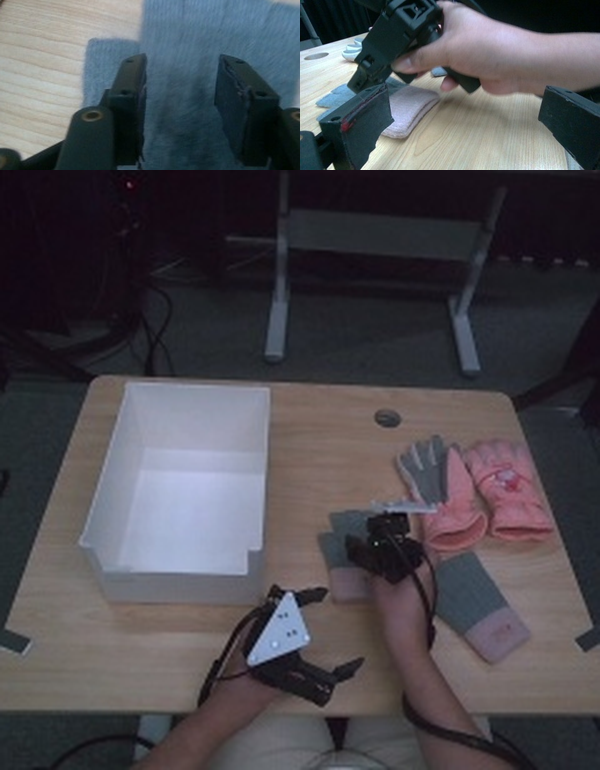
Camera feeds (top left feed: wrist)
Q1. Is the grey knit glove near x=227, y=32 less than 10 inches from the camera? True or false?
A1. True.

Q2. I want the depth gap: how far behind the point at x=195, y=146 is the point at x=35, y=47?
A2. 2.2 inches.

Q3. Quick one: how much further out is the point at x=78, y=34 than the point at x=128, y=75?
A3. 2.7 inches.

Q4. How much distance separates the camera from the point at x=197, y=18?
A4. 4.9 inches.

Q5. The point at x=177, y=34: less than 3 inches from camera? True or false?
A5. False.

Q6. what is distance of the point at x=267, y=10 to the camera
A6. 4.6 inches.

